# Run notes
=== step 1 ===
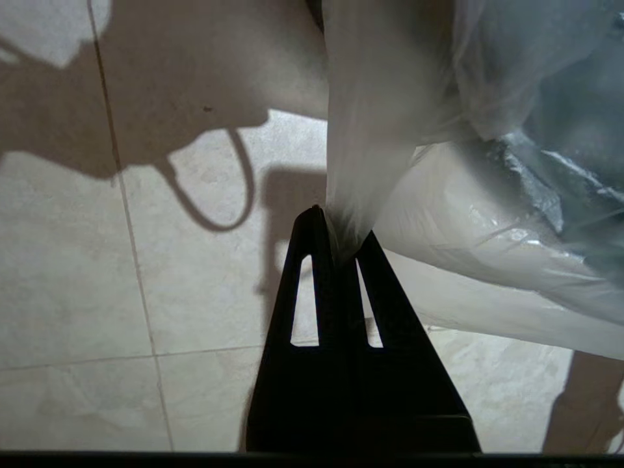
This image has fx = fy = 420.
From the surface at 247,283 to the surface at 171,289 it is 7.3 centimeters.
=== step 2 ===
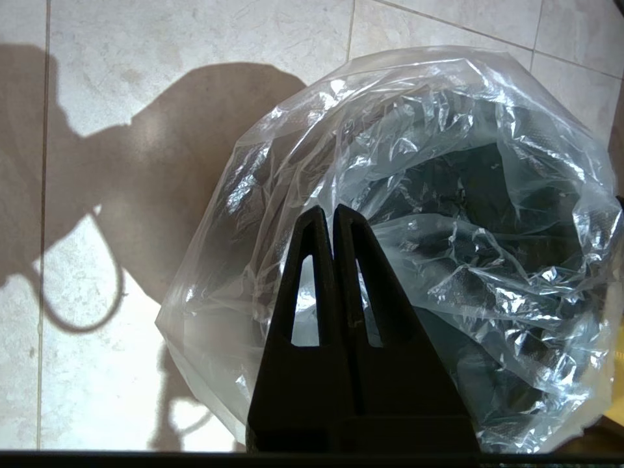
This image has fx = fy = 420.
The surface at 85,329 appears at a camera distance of 41.5 centimeters.
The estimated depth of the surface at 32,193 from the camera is 37.9 centimeters.
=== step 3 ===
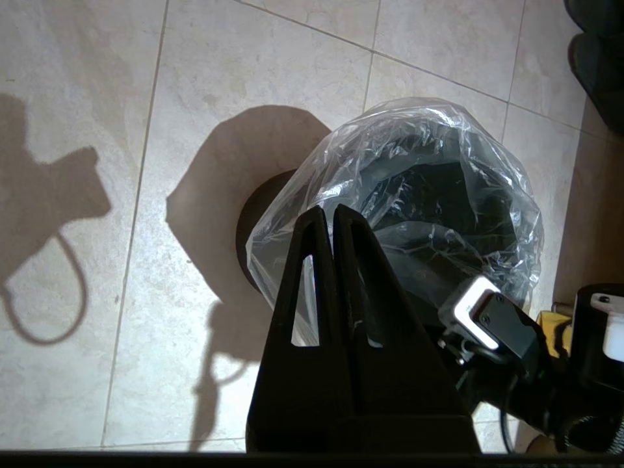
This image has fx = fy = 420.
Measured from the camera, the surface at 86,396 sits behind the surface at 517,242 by 12.0 centimeters.
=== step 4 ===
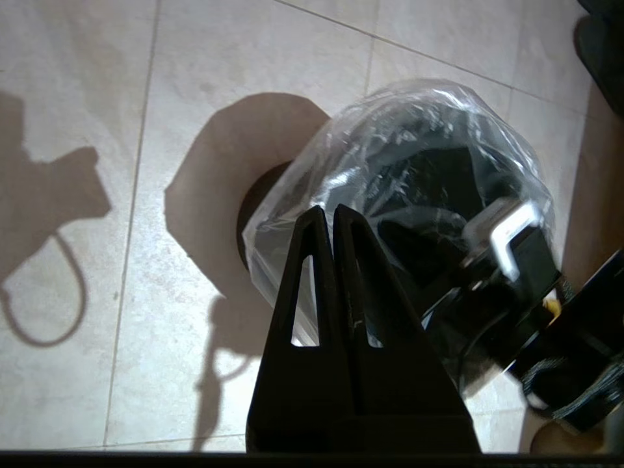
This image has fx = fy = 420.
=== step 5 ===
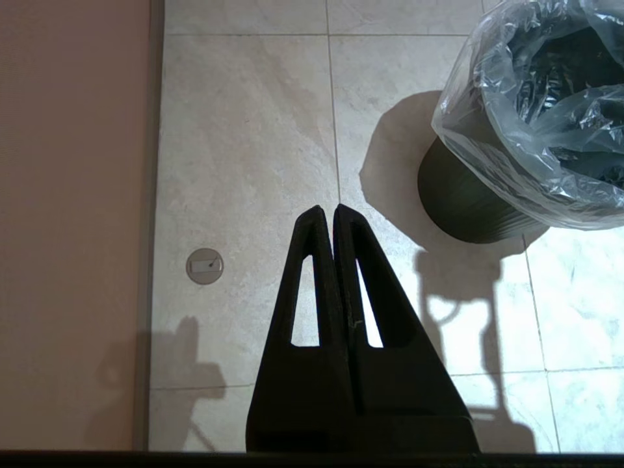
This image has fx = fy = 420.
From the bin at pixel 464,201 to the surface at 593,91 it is 19.0 centimeters.
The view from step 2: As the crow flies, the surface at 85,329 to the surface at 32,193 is 14.2 centimeters.
